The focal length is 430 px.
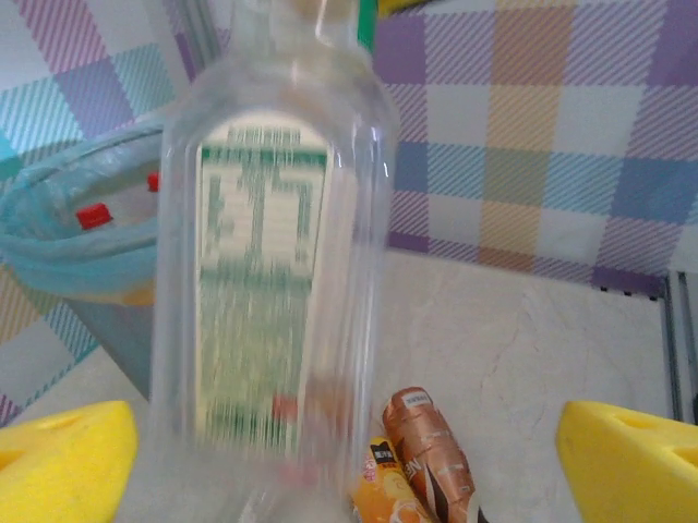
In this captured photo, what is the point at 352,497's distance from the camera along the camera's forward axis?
36.7 centimetres

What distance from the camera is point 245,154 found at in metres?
0.089

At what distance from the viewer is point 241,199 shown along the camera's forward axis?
0.296ft

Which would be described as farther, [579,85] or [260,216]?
[579,85]

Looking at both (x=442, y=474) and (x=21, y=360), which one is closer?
(x=442, y=474)

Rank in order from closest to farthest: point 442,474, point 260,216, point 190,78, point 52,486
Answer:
point 52,486 < point 260,216 < point 442,474 < point 190,78

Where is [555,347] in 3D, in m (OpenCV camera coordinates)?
(0.261, 0.103, 0.522)

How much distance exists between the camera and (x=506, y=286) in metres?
0.618

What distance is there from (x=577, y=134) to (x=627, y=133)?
56 millimetres

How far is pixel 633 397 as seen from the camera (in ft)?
1.496

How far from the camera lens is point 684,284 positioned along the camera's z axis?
1.884 feet

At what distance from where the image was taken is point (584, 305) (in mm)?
570

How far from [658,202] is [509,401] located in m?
0.338

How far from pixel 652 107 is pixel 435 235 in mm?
351

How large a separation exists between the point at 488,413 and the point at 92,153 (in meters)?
0.519

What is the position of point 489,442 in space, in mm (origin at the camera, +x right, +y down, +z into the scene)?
(151, 185, 438)

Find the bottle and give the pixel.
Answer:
[267, 282]

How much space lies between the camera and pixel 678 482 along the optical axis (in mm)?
62
